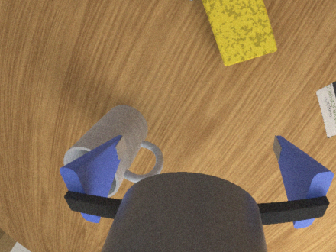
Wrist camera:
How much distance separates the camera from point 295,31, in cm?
~20.9 cm

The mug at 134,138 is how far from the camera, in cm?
~26.0 cm

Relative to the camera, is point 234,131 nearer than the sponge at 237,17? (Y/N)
N

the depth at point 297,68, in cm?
~22.8 cm

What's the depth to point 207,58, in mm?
~248 mm

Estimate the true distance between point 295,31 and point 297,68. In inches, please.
~1.9 in

